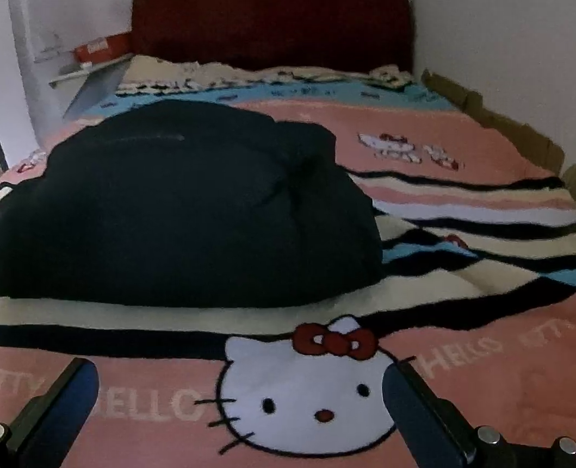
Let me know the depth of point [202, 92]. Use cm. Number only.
123.8
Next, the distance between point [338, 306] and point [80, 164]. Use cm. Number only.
31.3
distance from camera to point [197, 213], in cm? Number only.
29.5
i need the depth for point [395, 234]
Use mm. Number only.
446
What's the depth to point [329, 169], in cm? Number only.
37.9
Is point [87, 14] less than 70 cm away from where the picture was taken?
No.
